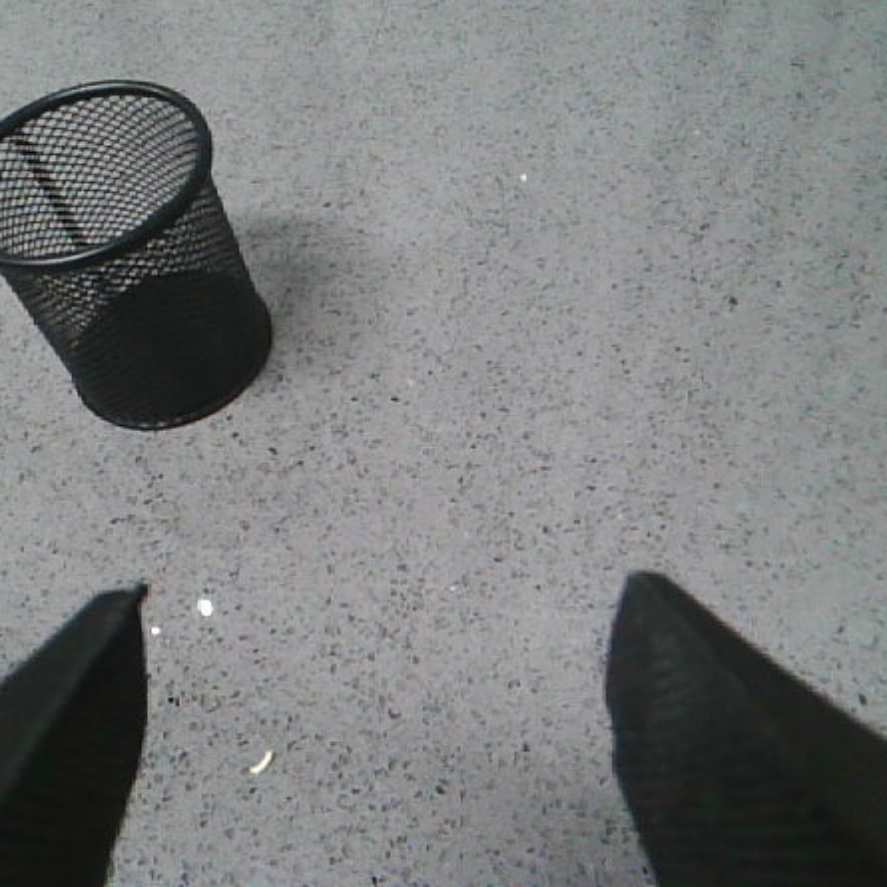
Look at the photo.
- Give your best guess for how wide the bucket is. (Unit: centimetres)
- 7.8cm
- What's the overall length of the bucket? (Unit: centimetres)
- 12.6cm
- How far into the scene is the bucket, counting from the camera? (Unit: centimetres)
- 30.3cm
